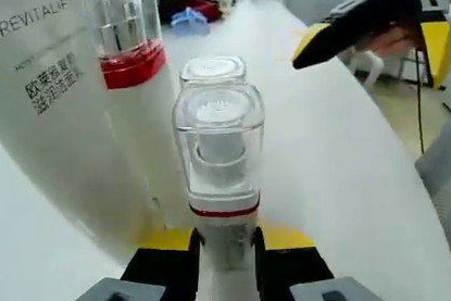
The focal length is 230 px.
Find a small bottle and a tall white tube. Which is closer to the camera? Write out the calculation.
Small bottle: at (217, 117), depth ≈ 7.0 cm
Tall white tube: at (29, 67), depth ≈ 4.0 cm
Depths: 4.0 < 7.0
Closer to the camera: tall white tube
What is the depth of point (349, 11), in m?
0.15
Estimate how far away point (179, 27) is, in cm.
60.5
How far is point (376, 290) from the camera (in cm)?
10.3
